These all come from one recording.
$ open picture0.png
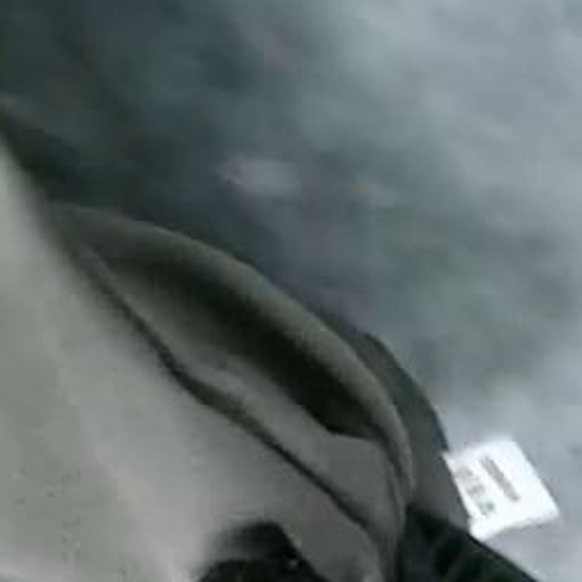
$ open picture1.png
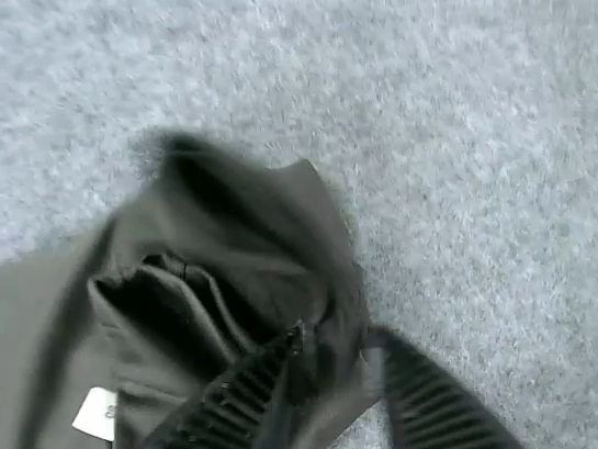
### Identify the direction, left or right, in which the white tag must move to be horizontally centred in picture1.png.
right

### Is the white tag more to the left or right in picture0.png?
right

